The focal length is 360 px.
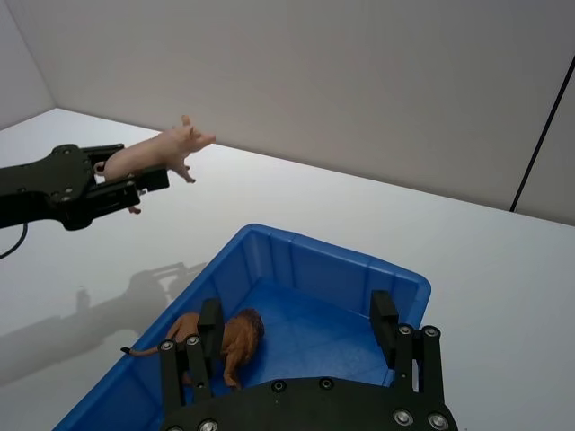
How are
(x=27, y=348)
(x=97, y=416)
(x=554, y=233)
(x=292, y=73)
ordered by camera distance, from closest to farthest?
(x=97, y=416)
(x=27, y=348)
(x=554, y=233)
(x=292, y=73)

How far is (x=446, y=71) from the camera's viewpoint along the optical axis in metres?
0.397

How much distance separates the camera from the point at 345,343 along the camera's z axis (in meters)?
0.318

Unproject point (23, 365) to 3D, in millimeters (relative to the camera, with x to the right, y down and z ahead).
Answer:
(-248, 142, 332)

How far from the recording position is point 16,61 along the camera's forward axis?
0.732 metres

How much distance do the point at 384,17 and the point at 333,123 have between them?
15.1cm

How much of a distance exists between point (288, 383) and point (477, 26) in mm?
400

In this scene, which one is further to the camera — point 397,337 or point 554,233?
point 554,233

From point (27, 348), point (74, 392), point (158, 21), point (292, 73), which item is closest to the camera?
point (74, 392)

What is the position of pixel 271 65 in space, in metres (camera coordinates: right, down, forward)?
(-0.021, -0.215, 0.505)

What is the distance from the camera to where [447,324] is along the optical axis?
0.329 m

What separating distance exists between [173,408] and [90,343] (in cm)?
28.3

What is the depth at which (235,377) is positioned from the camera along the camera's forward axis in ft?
0.936

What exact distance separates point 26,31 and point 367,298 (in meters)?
0.882

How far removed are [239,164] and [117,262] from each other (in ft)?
0.784

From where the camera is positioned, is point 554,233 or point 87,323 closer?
point 87,323

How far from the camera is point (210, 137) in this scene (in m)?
0.314

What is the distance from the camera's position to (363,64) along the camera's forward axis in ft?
1.441

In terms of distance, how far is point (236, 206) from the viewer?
49.6 cm

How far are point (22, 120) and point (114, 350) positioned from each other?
2.279 ft

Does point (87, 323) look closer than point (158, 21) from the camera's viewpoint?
Yes

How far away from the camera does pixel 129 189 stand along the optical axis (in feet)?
0.853

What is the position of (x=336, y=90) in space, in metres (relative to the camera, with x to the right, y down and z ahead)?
(0.068, -0.170, 0.477)
